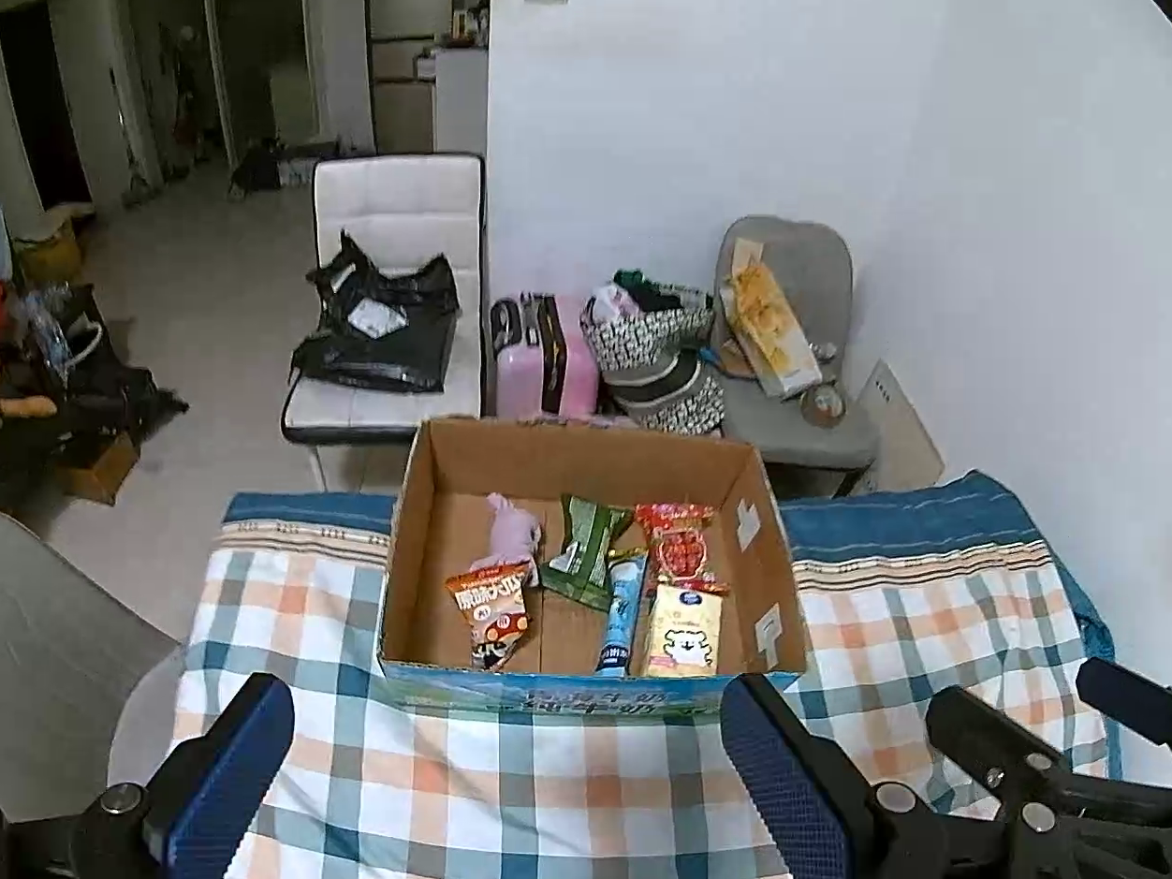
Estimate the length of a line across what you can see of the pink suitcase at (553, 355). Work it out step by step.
True size ≈ 19.9 cm
Endpoints: (495, 360), (590, 352)
Apparent size = √((590 - 495)² + (360 - 352)²) = 95 px
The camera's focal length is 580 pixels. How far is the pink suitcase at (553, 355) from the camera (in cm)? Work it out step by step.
Depth = focal length · true size / apparent size = 580 · 19.9 / 95 = 121.5 cm
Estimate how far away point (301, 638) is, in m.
0.496
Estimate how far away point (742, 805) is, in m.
0.413
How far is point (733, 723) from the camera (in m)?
0.107
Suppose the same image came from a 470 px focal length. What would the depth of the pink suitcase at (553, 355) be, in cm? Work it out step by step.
Depth = focal length · true size / apparent size = 470 · 19.9 / 95 = 98.5 cm
